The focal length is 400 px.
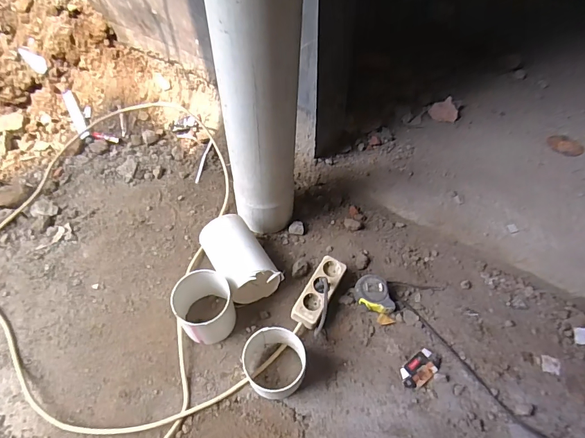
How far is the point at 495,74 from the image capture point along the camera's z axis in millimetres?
1288

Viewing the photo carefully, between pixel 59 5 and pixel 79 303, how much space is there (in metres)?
0.96

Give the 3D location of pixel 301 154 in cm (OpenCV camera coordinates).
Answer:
(2.4, -17.5, 109.0)

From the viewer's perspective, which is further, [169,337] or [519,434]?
[169,337]

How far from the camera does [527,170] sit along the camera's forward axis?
40.76 inches

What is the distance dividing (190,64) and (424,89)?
0.72 m

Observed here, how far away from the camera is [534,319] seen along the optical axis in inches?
34.08

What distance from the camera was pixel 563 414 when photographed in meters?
0.75

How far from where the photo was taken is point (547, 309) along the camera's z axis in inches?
34.04

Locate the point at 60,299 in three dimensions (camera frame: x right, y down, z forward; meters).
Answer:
(-0.533, 0.186, 0.920)

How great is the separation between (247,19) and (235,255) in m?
0.47

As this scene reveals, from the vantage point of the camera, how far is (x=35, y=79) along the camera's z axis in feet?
4.30

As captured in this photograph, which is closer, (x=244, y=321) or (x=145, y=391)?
(x=145, y=391)

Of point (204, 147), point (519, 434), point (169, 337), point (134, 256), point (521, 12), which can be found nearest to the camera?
point (519, 434)

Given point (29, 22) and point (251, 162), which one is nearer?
point (251, 162)

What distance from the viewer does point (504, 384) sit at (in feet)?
2.55

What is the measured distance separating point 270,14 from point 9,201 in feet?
3.09

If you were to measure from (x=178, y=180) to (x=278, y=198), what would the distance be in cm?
36.6

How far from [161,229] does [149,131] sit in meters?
0.38

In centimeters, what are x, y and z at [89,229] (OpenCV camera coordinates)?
(-52.9, 2.6, 104.4)

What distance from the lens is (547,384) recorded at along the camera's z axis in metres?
0.78

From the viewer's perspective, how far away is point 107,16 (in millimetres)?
1234

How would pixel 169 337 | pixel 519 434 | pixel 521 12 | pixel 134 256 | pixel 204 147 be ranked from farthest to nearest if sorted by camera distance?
1. pixel 521 12
2. pixel 204 147
3. pixel 134 256
4. pixel 169 337
5. pixel 519 434
